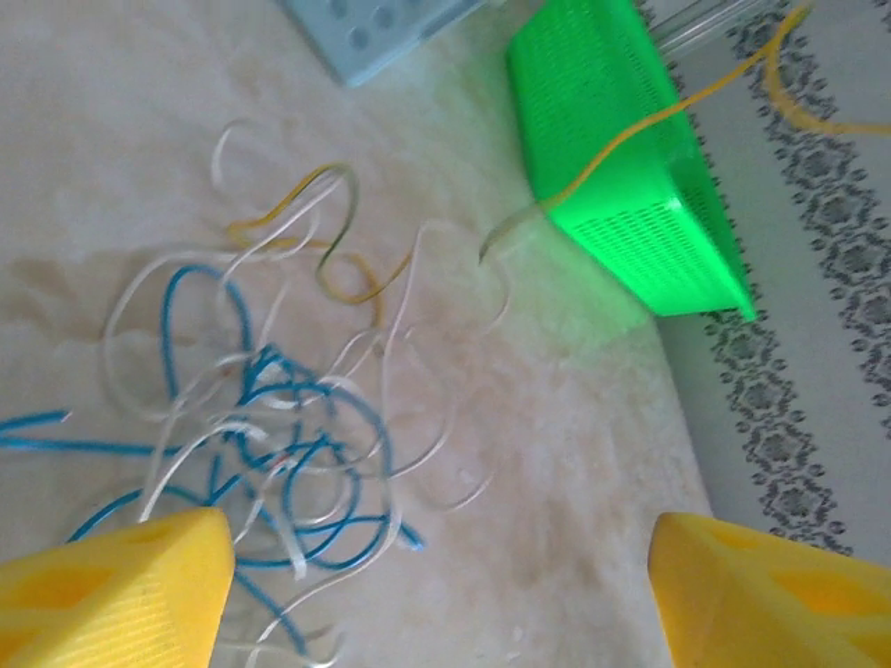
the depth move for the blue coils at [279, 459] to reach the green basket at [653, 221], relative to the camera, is farther
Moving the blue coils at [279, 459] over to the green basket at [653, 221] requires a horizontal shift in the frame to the right.
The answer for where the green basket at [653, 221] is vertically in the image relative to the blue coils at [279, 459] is up.
